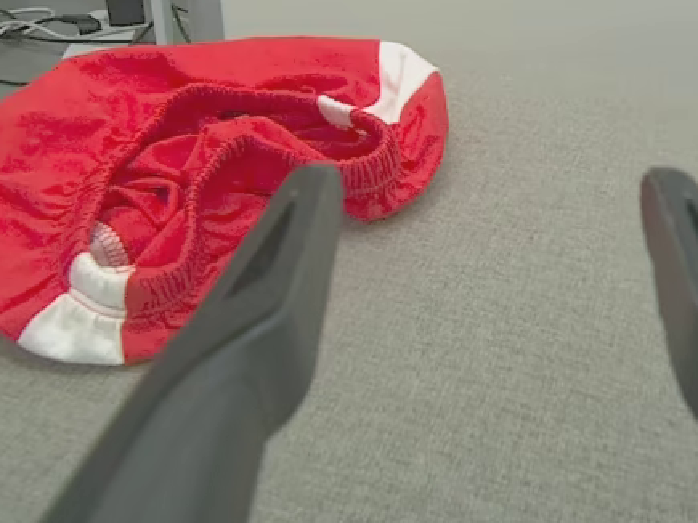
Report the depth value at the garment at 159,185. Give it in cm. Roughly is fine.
35 centimeters.

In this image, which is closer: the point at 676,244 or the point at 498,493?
The point at 676,244.

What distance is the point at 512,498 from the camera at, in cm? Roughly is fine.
24 centimeters.

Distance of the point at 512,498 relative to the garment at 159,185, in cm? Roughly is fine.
19 centimeters.

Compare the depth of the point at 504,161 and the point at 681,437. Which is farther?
The point at 504,161.

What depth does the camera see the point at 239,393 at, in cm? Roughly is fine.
8 centimeters.

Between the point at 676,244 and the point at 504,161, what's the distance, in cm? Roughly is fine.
30 centimeters.

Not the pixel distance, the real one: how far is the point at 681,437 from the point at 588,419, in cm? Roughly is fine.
3 centimeters.

